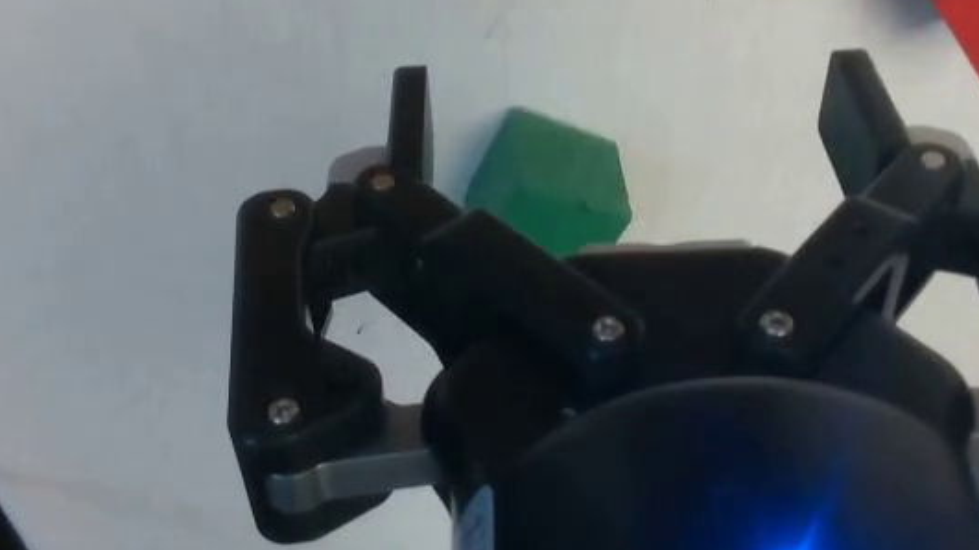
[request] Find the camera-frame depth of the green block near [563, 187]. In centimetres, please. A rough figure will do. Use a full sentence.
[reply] The camera is separated from the green block near [563, 187] by 43 centimetres.
